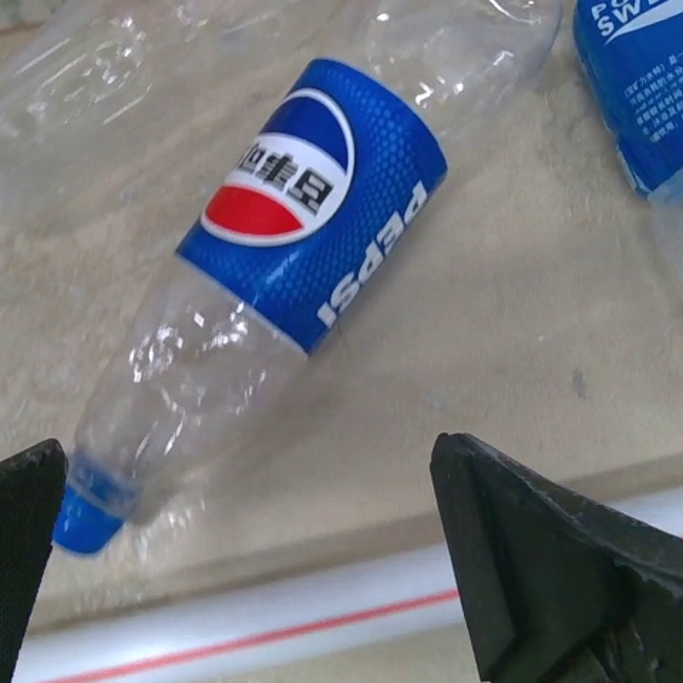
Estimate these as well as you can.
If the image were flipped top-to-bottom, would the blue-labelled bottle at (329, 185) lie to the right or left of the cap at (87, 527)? right
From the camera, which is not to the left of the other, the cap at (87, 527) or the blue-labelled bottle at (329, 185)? the blue-labelled bottle
